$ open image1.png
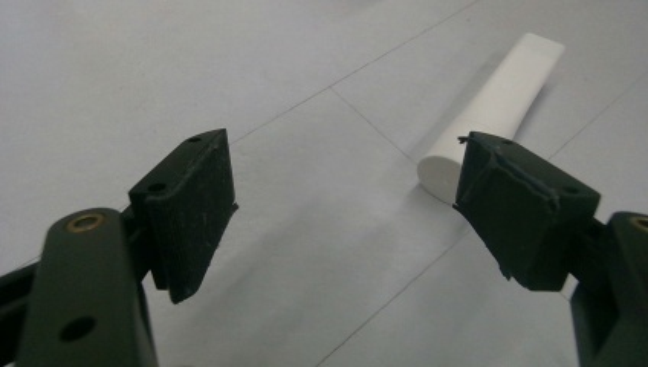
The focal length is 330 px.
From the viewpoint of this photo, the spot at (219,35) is 7.4 inches away.
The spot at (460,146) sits 4.6 inches from the camera.
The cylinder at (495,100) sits 5.1 inches from the camera.
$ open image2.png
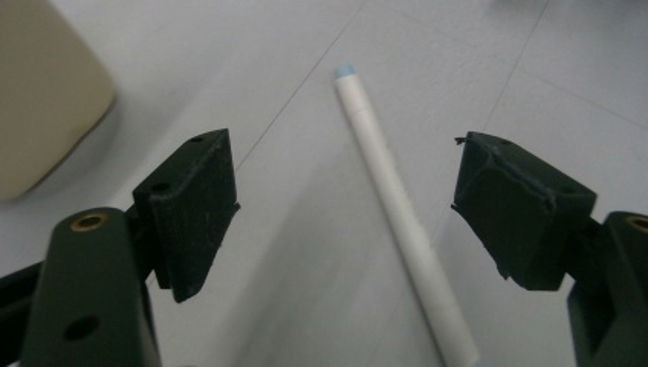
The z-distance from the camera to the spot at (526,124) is 6.7 inches.
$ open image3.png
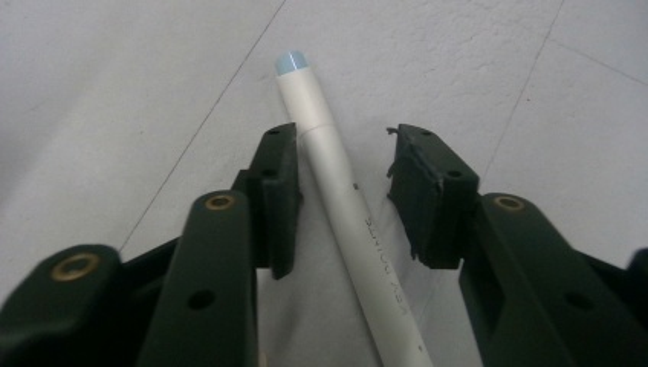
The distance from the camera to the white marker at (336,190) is 4.0 inches.
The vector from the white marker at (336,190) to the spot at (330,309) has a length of 1.5 inches.
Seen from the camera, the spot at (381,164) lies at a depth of 4.4 inches.
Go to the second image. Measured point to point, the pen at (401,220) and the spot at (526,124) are 3.4 inches apart.
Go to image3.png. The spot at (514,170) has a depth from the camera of 4.4 inches.
